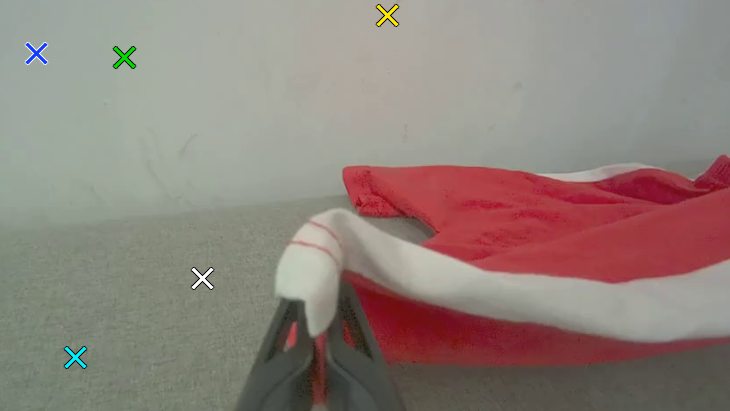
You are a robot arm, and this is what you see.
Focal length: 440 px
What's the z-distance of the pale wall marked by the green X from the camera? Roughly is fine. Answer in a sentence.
In camera coordinates, the pale wall marked by the green X has a depth of 35cm.
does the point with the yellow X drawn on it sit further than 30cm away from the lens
Yep.
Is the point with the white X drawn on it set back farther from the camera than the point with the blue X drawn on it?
Nope.
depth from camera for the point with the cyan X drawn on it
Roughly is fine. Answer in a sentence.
The distance from the camera to the point with the cyan X drawn on it is 21cm.
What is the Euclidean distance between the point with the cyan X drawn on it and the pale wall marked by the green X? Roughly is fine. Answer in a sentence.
The estimated distance from the pale wall marked by the green X to the point with the cyan X drawn on it is 25cm.
